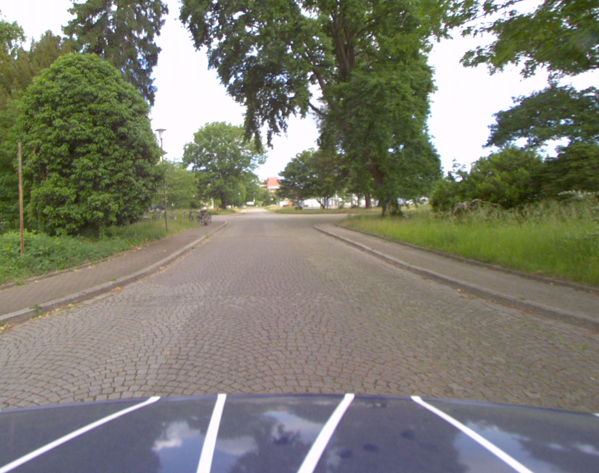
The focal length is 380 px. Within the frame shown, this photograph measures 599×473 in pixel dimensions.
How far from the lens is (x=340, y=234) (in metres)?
19.7

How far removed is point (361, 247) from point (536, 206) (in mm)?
7890

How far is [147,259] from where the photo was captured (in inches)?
443

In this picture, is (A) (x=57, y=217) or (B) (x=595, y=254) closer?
(B) (x=595, y=254)

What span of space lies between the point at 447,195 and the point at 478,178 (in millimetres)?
1829

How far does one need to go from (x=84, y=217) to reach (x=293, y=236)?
1031cm

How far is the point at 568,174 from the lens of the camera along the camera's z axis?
1722 cm

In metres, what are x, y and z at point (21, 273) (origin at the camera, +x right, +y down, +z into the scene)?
(-5.94, 0.83, 7.11)

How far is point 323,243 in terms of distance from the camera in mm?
16449

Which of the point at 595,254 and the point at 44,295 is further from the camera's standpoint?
the point at 595,254

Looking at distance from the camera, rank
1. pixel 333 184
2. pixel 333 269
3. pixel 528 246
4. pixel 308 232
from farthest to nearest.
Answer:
1. pixel 333 184
2. pixel 308 232
3. pixel 333 269
4. pixel 528 246

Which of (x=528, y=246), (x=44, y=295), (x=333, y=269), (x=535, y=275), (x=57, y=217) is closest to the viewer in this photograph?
(x=44, y=295)

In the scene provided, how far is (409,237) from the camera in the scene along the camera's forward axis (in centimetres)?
1415

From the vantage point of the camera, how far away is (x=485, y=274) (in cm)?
918

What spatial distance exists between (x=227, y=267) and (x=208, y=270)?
2.14 feet

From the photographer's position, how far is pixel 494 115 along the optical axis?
2976 cm

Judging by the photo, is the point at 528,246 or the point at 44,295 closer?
the point at 44,295

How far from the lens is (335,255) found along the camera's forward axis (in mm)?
12887

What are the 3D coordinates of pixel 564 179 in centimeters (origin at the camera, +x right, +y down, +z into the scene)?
(1002, -235, 1718)

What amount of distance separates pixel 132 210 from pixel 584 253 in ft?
39.5

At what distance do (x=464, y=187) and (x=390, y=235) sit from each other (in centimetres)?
599

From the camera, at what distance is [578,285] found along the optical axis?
24.5 feet

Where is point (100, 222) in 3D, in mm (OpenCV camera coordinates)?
(-6757, -436, 11669)
